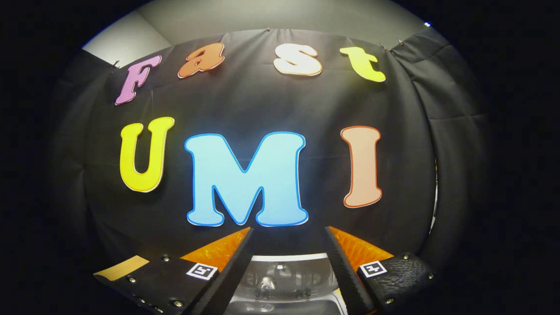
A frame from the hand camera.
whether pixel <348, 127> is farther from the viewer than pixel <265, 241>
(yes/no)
Yes
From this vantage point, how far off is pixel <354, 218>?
Approx. 42.3 centimeters
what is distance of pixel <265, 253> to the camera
Approx. 38.3 centimeters
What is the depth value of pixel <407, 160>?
Approx. 45.5 centimeters
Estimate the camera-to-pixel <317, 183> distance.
Approx. 42.1 centimeters
